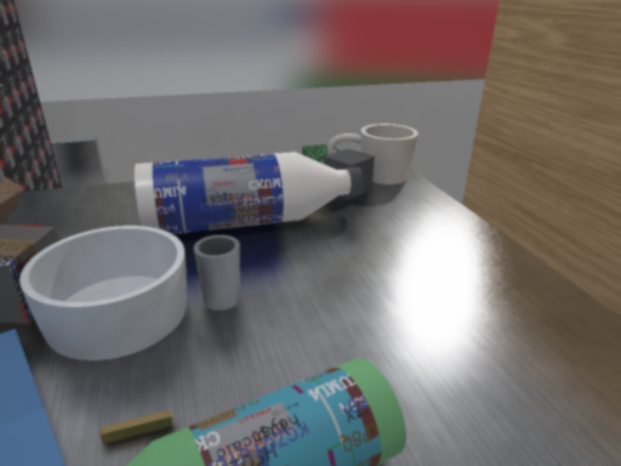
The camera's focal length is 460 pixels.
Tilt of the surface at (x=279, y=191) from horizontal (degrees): 72 deg
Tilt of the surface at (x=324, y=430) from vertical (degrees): 55 deg
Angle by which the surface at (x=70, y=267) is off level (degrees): 86 deg
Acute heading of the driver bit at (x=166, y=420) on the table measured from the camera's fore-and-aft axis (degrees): 70 deg
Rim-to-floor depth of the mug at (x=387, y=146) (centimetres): 5.5 cm
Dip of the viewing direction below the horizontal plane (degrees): 28 deg
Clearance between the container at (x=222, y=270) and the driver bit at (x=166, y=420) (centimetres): 9.9 cm
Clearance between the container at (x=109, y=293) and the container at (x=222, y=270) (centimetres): 0.7 cm
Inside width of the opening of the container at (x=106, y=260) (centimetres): 9.7 cm
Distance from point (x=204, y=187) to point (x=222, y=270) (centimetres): 11.7 cm
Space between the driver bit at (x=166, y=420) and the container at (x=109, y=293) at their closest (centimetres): 6.0 cm
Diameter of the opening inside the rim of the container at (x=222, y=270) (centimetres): 2.7 cm
